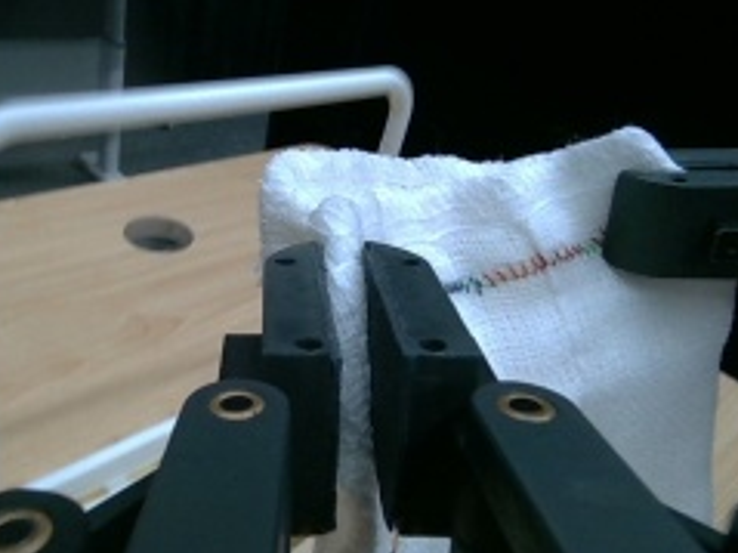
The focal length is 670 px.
[INFO] depth to the surface at <375, 344>: 9 cm
[INFO] the cloth @ <548, 295> distance from viewpoint: 14 cm
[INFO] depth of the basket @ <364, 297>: no basket in this image
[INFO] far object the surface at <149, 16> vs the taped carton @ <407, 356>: can't see any taped carton
[INFO] larger camera distance the surface at <84, 208> or the surface at <557, 186>: the surface at <84, 208>
